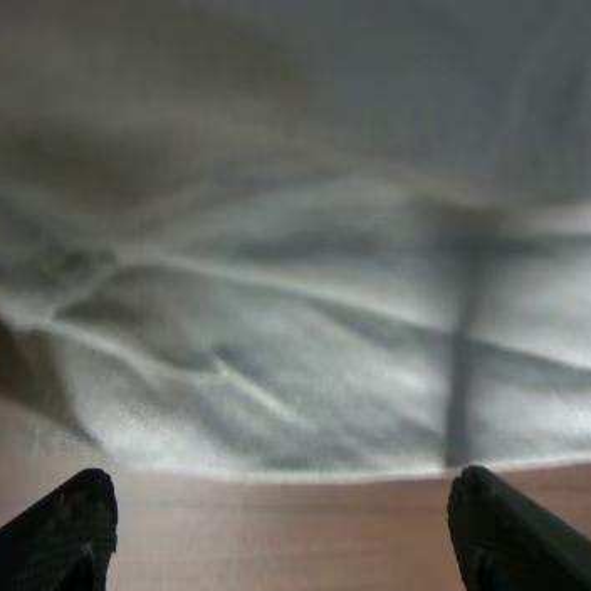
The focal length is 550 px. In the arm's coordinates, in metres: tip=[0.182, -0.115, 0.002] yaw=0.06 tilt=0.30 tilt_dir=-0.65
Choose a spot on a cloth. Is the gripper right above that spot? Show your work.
Cloth: pixel (375, 240)
Spot straight below the gripper: (261, 425)
Gap right in the picture ≈ 0.018 m
Gap up in the picture ≈ 0.040 m
Picture right, in the arm's axes = (cos(yaw), sin(yaw)) = (cos(0.06), sin(0.06)) = (0.998, 0.060)
Picture up, in the arm's axes = (-sin(yaw), cos(yaw)) = (-0.060, 0.998)
Move = gap right * picture right + gap up * picture up = 0.018 * (0.998, 0.060) + 0.040 * (-0.060, 0.998) = (0.016, 0.041) m
New position = tip + move = (0.182, -0.115) + (0.016, 0.041) = (0.198, -0.074) m
Distance to move = sqrt(0.016^2 + 0.041^2) = 0.044 m
Lined up (within 0.02 m)? 0.044 >= 0.02, so no
